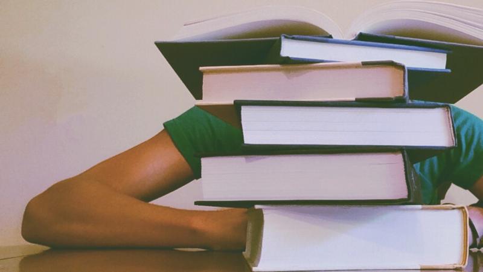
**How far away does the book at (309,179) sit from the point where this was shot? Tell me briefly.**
Looks like 0.574 m.

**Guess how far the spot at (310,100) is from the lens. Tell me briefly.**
Around 0.575 m.

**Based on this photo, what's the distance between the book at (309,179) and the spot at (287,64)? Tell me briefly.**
About 0.095 m, straight-line.

